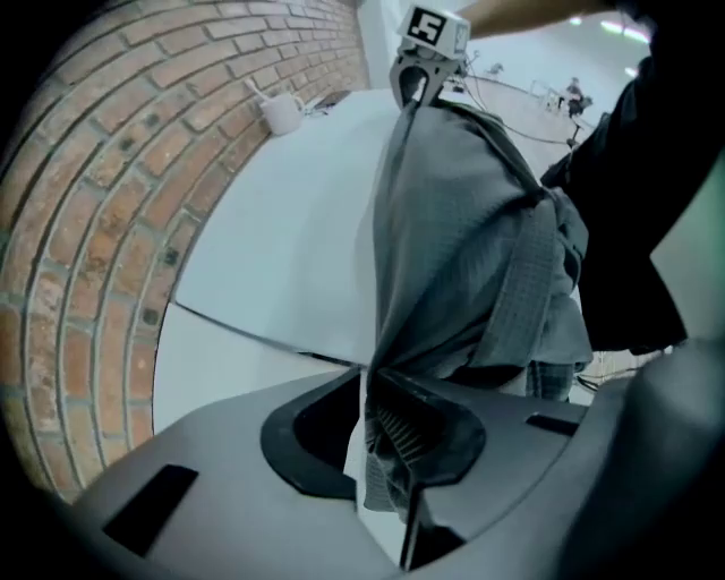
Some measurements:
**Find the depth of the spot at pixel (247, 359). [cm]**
14.9 centimeters

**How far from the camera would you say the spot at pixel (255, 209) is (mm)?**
230 millimeters

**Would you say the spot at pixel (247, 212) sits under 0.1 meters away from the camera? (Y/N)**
N

